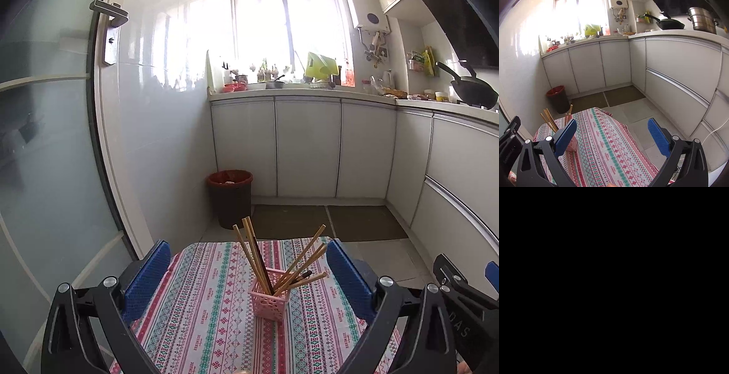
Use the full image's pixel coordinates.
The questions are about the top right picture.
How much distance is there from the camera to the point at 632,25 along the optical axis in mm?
1192

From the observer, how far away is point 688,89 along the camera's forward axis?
16.53 inches

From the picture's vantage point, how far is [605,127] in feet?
1.538

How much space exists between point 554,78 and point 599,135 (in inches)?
40.87

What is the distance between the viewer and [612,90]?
4.409 ft

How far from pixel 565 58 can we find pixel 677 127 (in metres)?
1.442

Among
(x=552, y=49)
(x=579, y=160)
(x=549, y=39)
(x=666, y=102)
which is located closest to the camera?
(x=579, y=160)

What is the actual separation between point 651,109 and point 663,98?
22.5cm

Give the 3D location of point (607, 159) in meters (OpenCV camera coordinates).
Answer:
(-0.019, 0.273, 0.302)

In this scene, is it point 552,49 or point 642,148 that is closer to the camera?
point 642,148

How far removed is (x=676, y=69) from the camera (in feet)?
1.593

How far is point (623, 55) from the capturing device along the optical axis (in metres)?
1.117

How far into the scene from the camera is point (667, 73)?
58.5 cm

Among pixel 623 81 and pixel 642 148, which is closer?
pixel 642 148

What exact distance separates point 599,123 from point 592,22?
5.701 feet

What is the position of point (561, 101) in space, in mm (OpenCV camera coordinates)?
(-610, 74, 939)

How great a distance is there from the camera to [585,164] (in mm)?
282
